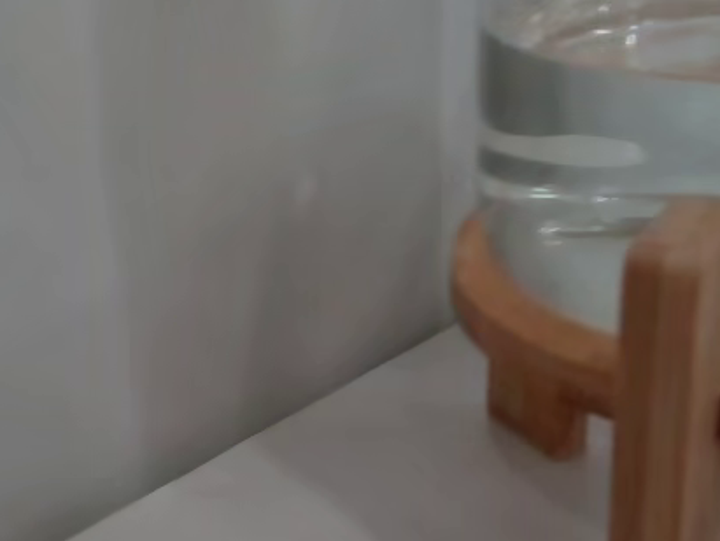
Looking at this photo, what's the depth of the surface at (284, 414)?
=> about 41.2 centimetres
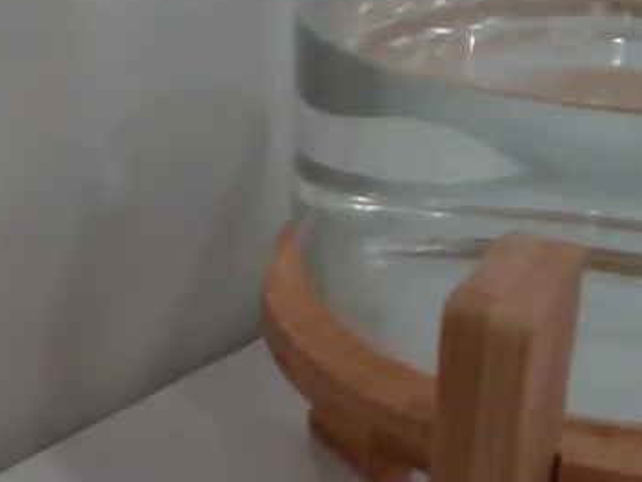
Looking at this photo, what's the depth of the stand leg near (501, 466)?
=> about 17.3 centimetres
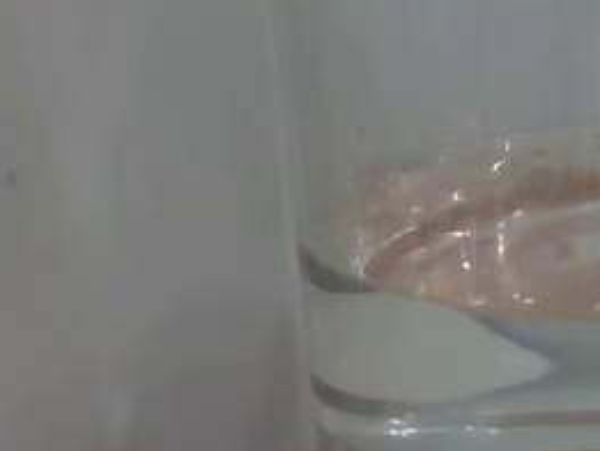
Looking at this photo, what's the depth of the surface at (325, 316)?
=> about 26.1 centimetres
